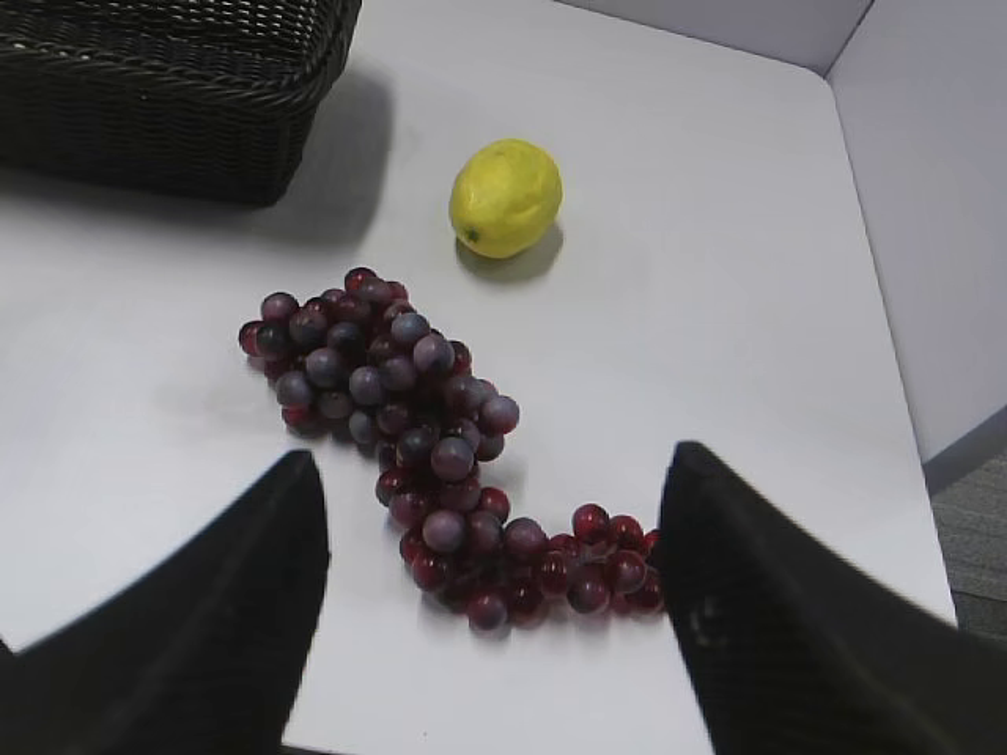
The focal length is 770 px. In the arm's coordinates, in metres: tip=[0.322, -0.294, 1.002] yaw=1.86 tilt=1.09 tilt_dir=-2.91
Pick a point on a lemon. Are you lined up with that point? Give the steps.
Lemon: at (504, 195)
Spot straight below the gripper: below the image
Error right in the image ≈ 0.028 m
Error up in the image ≈ 0.258 m
Image right, in the arm's axes = (cos(yaw), sin(yaw)) = (cos(1.86), sin(1.86)) = (-0.285, 0.958)
Image up, in the arm's axes = (-sin(yaw), cos(yaw)) = (-0.958, -0.285)
Move = error right × image right + error up × image up = 0.028 × (-0.285, 0.958) + 0.258 × (-0.958, -0.285) = (-0.255, -0.047) m
Target = tip + move = (0.322, -0.294) + (-0.255, -0.047) = (0.067, -0.341) m
Distance to move = √((-0.255)² + (-0.047)²) = 0.259 m
Lined up (within 0.02 m)? 0.259 ≥ 0.02, so no
